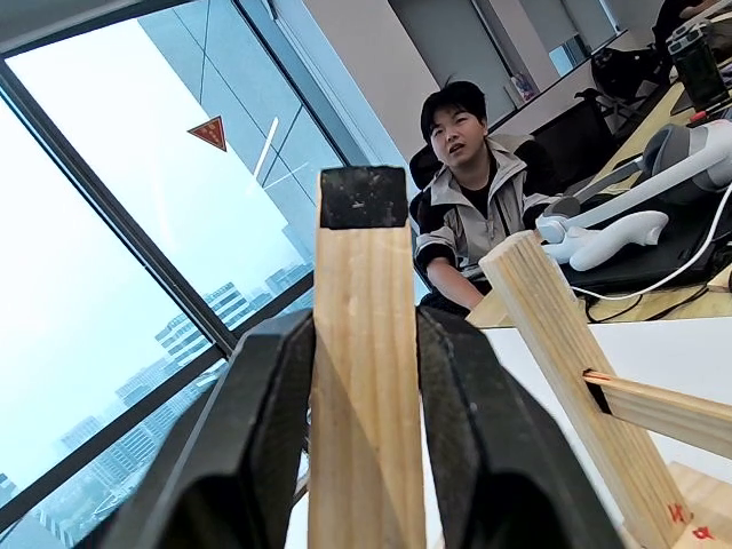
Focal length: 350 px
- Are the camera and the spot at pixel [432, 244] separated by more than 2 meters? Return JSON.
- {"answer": false}
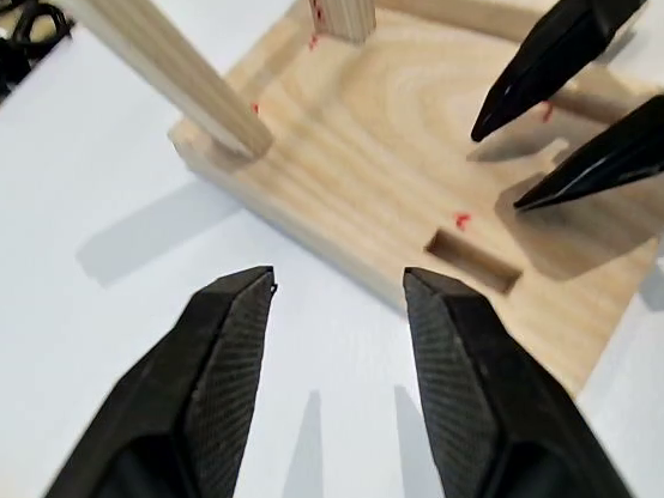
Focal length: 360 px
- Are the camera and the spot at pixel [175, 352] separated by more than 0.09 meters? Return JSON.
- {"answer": false}
